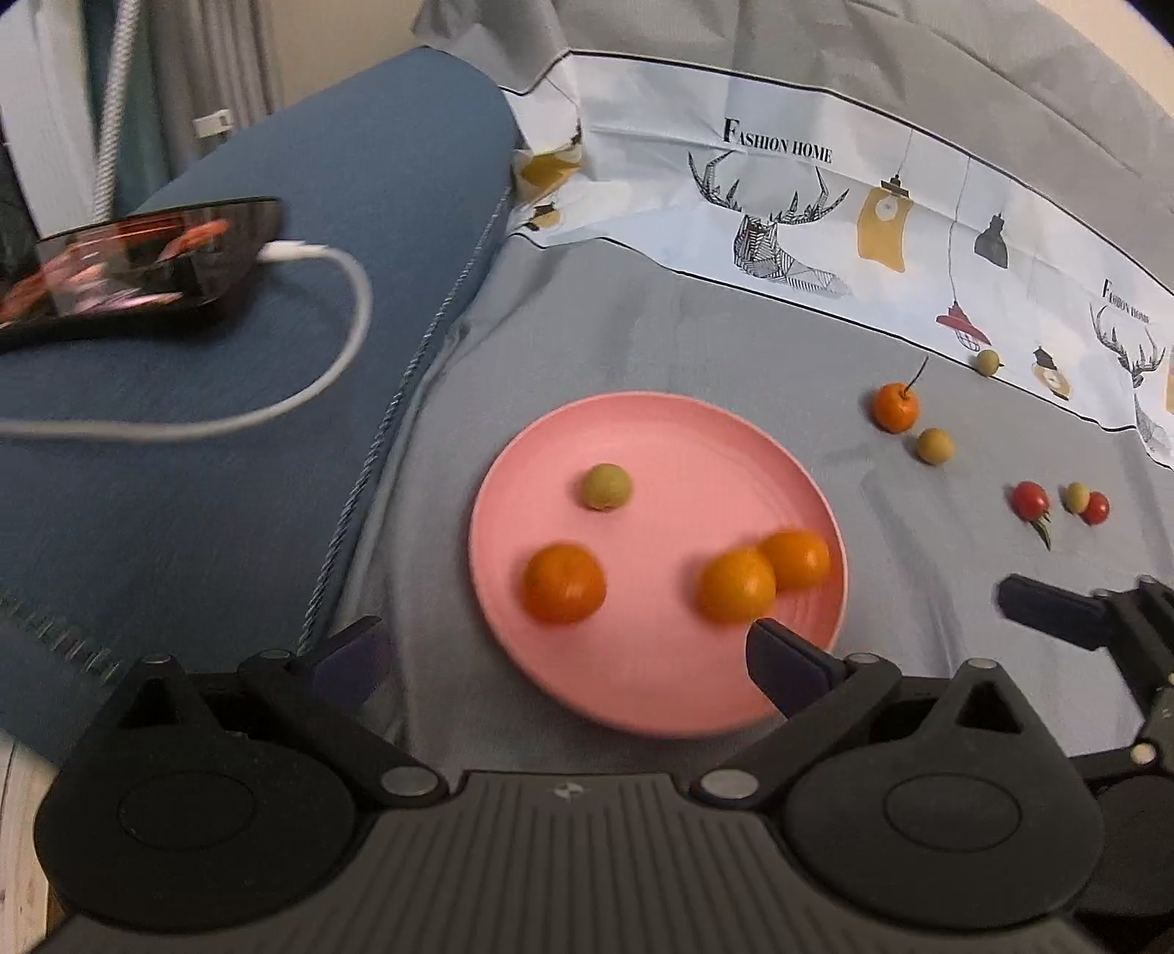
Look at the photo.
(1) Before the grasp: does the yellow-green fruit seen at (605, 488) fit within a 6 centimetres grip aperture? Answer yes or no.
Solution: yes
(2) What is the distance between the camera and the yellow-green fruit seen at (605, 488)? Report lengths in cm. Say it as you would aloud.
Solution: thirty centimetres
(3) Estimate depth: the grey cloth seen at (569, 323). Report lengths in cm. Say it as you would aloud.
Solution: thirty-nine centimetres
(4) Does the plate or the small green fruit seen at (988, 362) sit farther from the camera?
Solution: the small green fruit
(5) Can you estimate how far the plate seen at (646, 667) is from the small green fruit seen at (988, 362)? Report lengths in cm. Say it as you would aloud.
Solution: forty-seven centimetres
